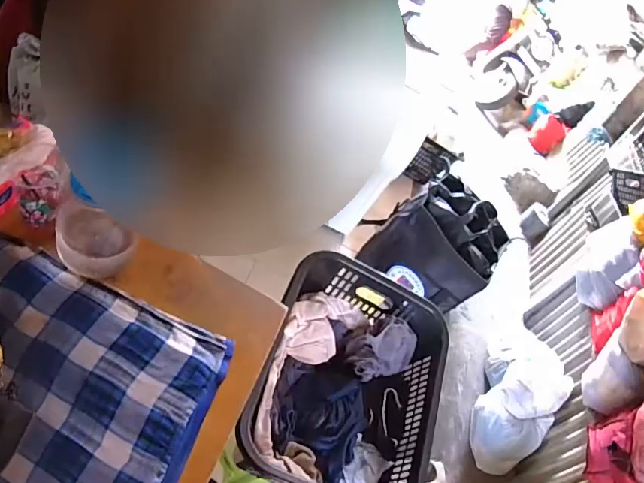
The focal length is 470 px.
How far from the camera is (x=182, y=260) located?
2.494ft

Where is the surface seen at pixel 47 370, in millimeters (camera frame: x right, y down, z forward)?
(-367, 170, 529)

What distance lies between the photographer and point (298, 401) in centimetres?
95.3

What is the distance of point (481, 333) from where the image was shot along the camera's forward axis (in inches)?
77.42

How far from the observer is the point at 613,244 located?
5.550ft

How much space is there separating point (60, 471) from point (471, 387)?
1.663m

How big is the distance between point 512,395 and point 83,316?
1.514 metres

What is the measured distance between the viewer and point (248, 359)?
699 mm

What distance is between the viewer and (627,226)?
1.669 meters

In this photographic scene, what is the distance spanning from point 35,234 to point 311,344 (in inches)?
23.26

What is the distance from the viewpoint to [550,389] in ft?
5.079

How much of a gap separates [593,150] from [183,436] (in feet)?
8.678

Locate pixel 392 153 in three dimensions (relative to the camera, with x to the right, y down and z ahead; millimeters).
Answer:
(277, -339, 1766)

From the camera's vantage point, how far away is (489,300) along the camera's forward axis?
2111 millimetres

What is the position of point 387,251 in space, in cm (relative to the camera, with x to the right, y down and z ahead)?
(24.1, 3.4, 169.1)

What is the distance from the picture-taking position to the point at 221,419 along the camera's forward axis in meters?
0.635
